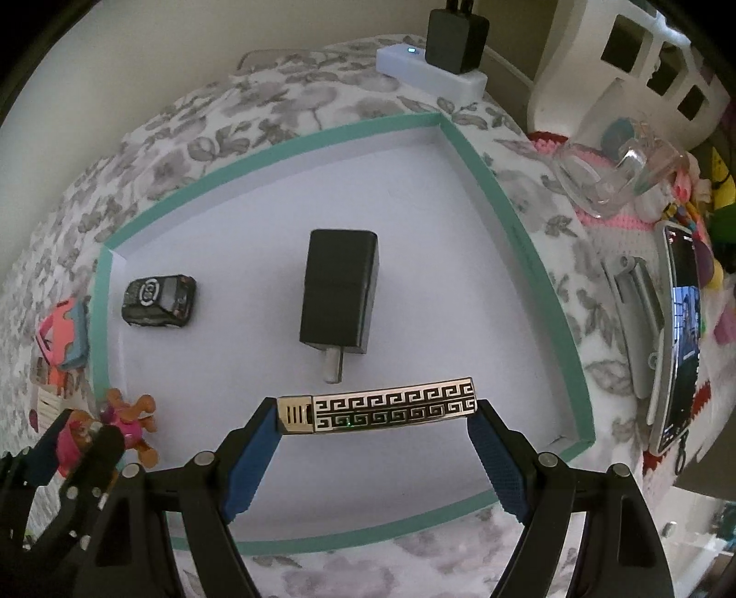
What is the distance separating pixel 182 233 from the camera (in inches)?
6.79

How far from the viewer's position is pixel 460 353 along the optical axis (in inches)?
5.71

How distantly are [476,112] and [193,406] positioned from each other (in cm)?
32.7

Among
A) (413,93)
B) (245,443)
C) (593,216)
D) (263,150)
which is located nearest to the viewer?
(245,443)

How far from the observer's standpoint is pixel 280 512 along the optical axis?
0.129 meters

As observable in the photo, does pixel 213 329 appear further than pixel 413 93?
No

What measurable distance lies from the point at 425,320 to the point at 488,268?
5.1 cm

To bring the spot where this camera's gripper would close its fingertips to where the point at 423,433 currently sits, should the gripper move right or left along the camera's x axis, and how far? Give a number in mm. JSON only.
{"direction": "right", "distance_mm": 25}

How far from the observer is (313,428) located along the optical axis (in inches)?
4.02

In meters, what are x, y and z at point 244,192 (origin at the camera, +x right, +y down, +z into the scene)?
(-0.093, -0.096, 0.176)

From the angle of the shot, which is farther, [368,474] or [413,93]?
[413,93]

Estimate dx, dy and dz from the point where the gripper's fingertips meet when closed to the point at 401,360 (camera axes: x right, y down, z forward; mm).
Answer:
(14, -17, 16)

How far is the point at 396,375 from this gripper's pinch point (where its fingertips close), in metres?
0.021

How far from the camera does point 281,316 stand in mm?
154

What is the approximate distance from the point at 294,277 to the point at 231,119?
0.215m

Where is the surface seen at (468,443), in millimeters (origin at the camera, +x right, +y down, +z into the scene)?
(50, 63, 134)

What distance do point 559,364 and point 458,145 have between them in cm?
15.2

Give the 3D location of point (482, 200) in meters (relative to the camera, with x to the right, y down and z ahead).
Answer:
(0.070, -0.078, 0.157)

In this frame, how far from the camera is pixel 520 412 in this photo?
5.34 inches

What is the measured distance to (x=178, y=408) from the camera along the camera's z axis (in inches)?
5.65

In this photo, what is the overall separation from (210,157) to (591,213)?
341 millimetres

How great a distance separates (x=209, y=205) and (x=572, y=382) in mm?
263

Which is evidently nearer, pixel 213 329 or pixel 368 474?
pixel 368 474

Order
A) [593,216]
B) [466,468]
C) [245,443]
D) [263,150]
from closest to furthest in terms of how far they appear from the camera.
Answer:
[245,443]
[466,468]
[263,150]
[593,216]

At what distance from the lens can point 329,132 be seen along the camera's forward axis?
0.155m

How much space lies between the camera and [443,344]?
0.481 feet

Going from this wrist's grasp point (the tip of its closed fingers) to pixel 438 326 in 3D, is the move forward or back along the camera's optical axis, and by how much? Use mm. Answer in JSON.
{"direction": "forward", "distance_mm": 20}
